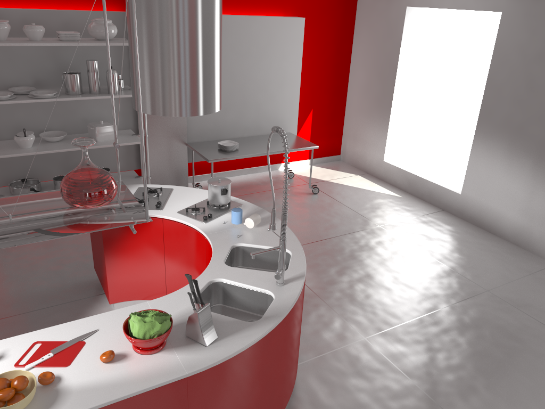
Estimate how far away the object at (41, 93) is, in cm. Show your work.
Opposite edges: (29, 93), (57, 93)
True size ≈ 27.2 cm
Apparent size = 57 - 29 = 28 px
Focal length ≈ 470 px
Distance from the camera = focal length × true size / apparent size = 470 × 27.2 / 28 = 456.6 cm
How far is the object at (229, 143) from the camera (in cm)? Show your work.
Opposite edges: (217, 143), (238, 143)
True size ≈ 26.1 cm
Apparent size = 238 - 217 = 21 px
Distance from the camera = focal length × true size / apparent size = 470 × 26.1 / 21 = 584.1 cm
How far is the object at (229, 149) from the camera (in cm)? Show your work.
Opposite edges: (218, 148), (238, 149)
True size ≈ 25.3 cm
Apparent size = √((238 - 218)² + (149 - 148)²) = 20 px
Distance from the camera = focal length × true size / apparent size = 470 × 25.3 / 20 = 594.5 cm
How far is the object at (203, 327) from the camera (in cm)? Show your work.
Opposite edges: (206, 303), (206, 346)
True size ≈ 20.8 cm
Apparent size = 346 - 303 = 43 px
Distance from the camera = focal length × true size / apparent size = 470 × 20.8 / 43 = 227.3 cm
